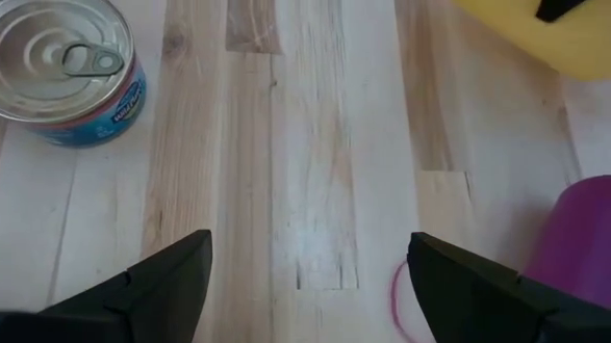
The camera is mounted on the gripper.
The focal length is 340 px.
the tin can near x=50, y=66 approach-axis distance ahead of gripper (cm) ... 9.6
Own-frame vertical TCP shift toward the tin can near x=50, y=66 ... up
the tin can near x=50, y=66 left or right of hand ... left
